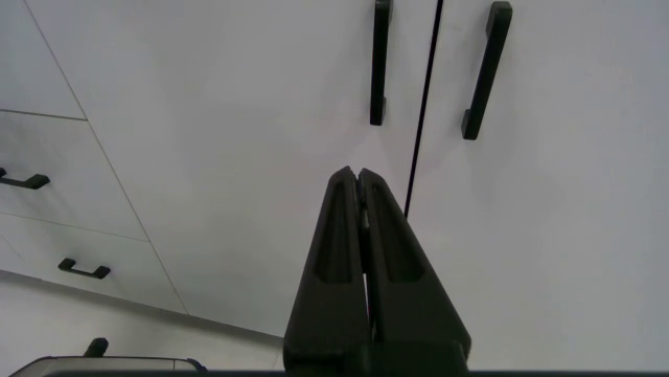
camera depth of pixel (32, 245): 26 in
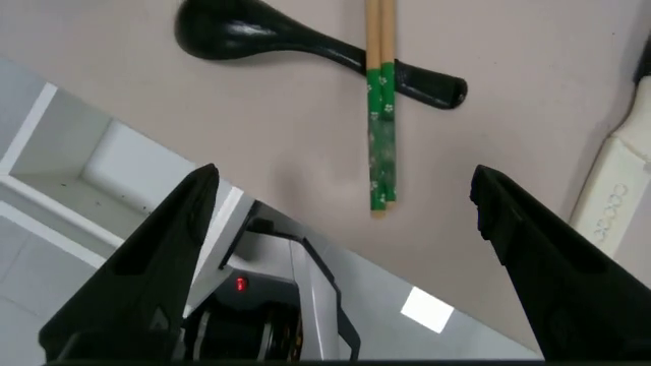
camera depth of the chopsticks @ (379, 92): 7 in
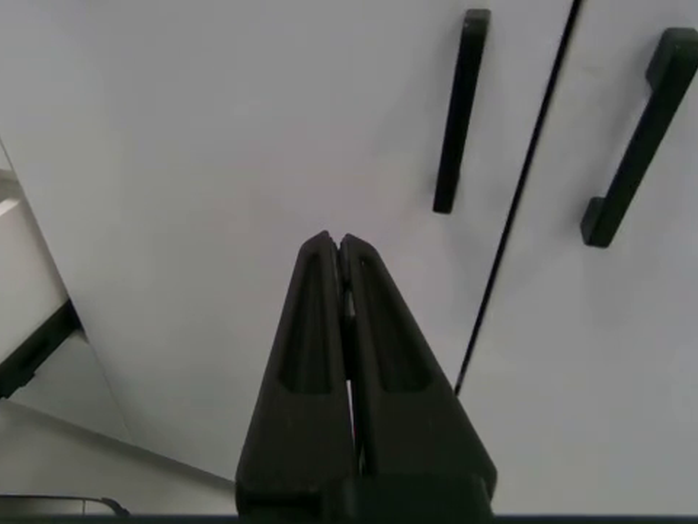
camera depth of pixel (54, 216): 15 in
